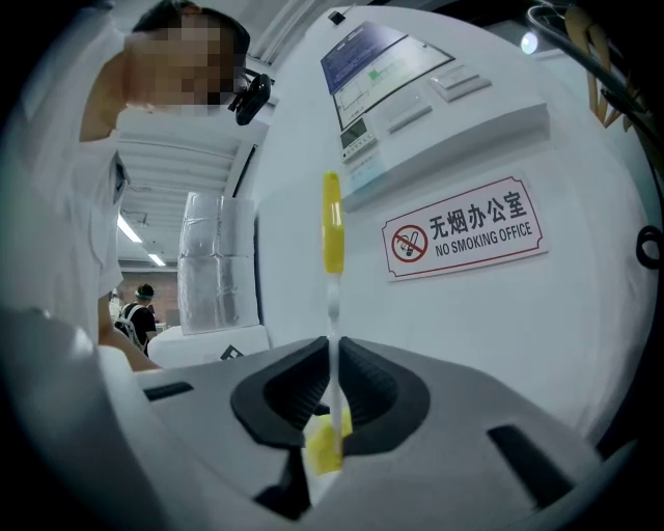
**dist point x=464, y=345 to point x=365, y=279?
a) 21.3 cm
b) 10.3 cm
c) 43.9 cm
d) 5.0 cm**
a)

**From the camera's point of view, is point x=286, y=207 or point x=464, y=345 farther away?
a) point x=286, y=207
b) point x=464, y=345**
a)

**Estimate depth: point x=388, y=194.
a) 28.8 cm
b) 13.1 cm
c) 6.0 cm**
a)

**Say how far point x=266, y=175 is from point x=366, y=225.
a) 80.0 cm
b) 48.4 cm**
a)

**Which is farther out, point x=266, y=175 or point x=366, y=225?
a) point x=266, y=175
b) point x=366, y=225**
a)

